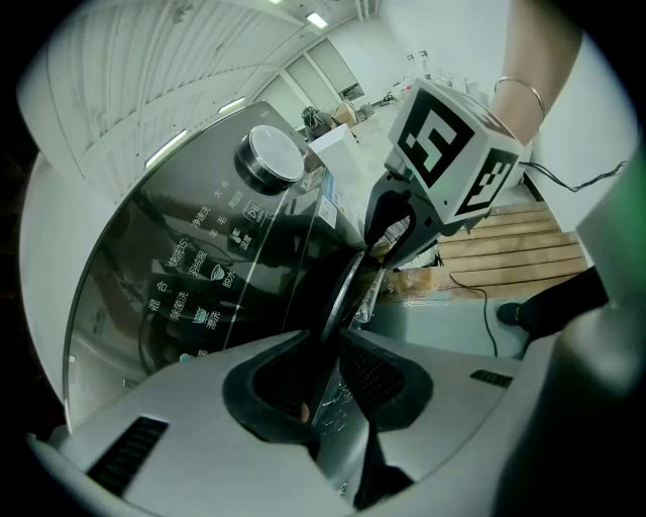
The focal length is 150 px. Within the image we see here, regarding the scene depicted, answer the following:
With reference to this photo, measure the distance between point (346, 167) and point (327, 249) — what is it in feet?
7.428

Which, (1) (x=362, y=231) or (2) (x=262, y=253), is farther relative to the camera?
(1) (x=362, y=231)

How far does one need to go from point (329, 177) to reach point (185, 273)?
21.5cm

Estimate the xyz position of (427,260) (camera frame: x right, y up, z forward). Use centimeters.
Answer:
(54.0, -2.1, 70.3)

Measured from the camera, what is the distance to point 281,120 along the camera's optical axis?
0.516 ft

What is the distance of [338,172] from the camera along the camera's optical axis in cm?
209.1

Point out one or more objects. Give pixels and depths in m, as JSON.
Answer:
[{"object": "door", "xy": [343, 293], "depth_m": 0.124}]

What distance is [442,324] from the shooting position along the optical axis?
0.582 m

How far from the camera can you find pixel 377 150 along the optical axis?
88.77 inches

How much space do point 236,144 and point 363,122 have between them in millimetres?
4732

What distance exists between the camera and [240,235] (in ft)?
0.321

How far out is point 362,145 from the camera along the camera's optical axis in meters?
2.550

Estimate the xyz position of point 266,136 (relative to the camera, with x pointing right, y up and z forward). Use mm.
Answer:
(-50, 107, 113)

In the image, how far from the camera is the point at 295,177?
13.4 centimetres

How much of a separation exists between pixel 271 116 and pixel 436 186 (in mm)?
194

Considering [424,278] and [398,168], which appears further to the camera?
[424,278]

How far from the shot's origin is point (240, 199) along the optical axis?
0.331 feet

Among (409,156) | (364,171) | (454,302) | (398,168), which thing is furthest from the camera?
(364,171)
